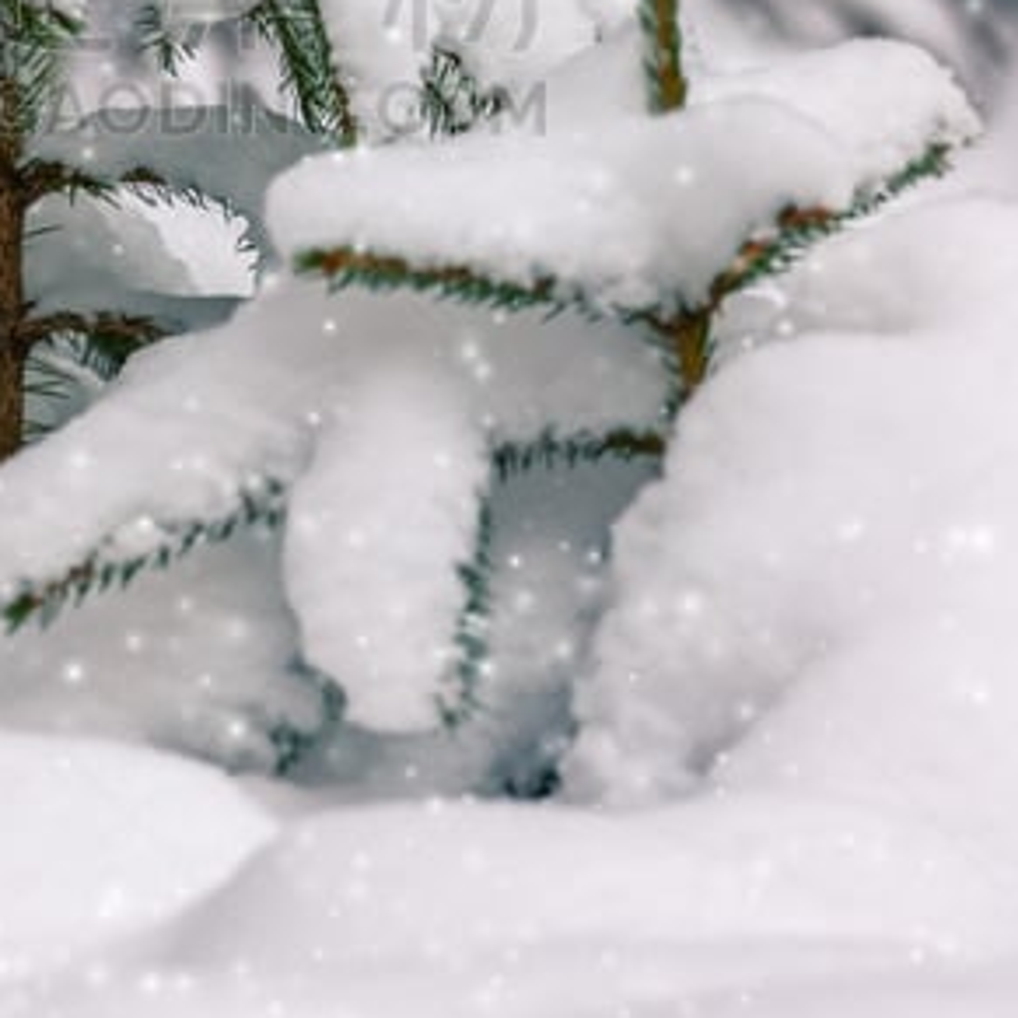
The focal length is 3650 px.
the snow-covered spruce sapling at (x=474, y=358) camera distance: 76.4 centimeters
